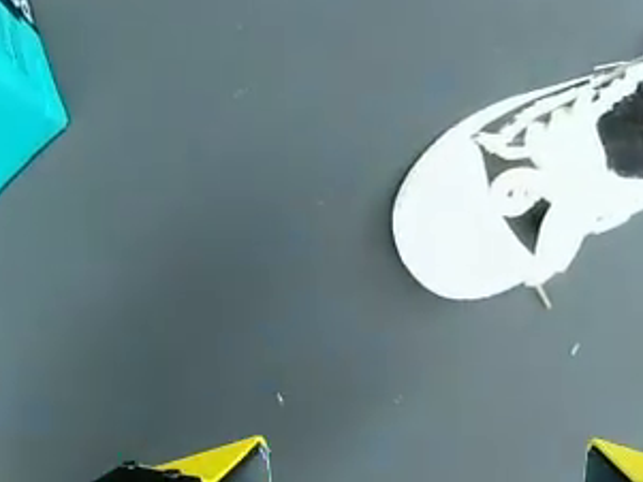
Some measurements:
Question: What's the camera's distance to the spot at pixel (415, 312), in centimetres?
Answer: approx. 26.3cm

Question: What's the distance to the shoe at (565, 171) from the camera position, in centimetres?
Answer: approx. 19.2cm

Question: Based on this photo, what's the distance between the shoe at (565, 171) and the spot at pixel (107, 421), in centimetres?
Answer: approx. 30.6cm

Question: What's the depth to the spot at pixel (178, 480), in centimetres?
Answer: approx. 7.9cm

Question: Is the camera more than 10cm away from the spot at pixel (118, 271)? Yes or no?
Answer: yes

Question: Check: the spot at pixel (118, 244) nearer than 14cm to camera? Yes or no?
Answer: no

